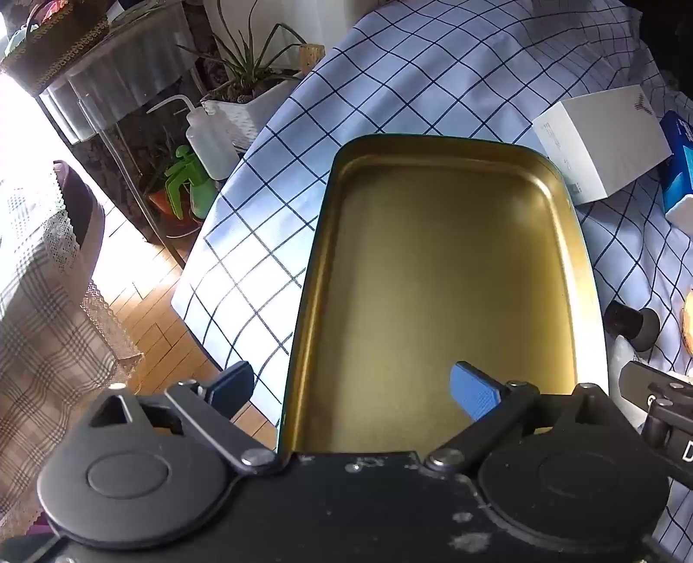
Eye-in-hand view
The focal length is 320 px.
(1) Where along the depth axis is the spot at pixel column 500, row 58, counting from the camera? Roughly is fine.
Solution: 26 cm from the camera.
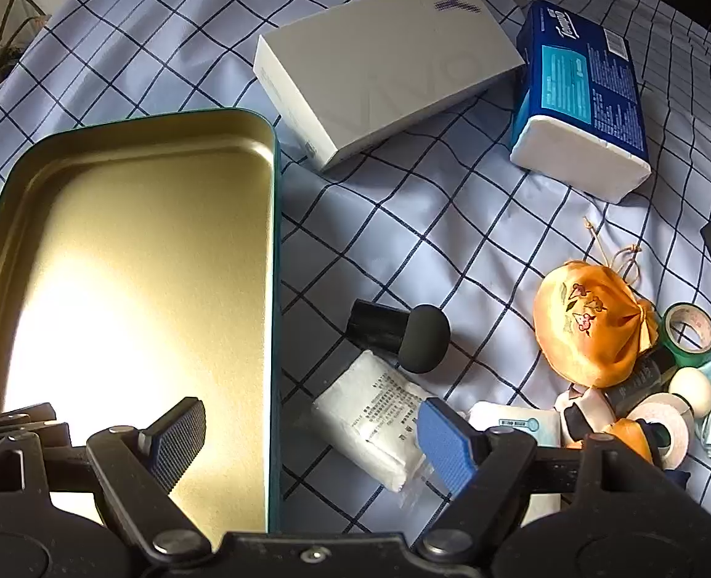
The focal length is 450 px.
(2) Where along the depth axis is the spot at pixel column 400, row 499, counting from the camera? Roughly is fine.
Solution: 22 cm from the camera.
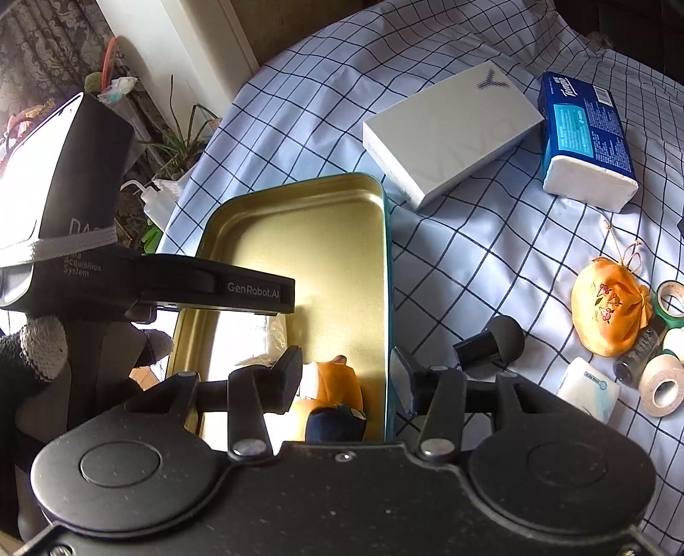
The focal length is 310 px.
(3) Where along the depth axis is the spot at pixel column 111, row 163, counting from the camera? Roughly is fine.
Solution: 9 cm from the camera.
